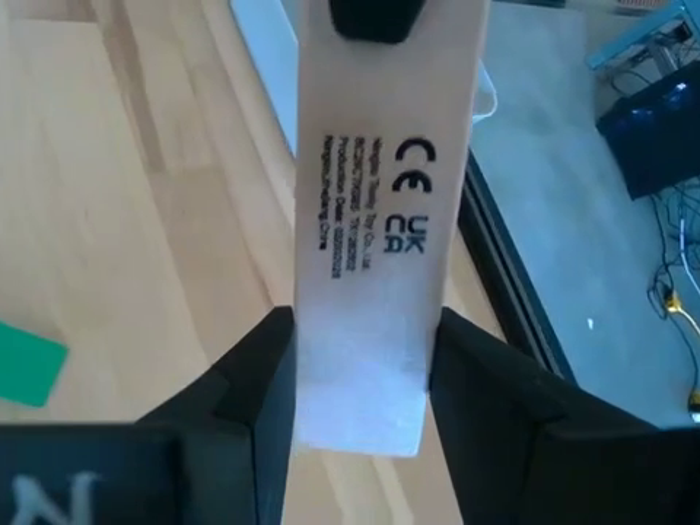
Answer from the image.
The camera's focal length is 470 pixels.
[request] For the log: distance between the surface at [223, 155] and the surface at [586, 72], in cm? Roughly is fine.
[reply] ~293 centimetres
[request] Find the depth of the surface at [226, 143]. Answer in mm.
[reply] Maybe 310 millimetres.
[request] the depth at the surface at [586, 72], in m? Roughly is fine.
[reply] It's about 2.71 metres away.
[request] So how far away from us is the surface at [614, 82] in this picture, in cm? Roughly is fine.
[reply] Close to 278 centimetres.
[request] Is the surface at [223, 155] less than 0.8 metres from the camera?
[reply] yep
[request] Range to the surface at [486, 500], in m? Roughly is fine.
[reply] About 0.07 metres from the camera.
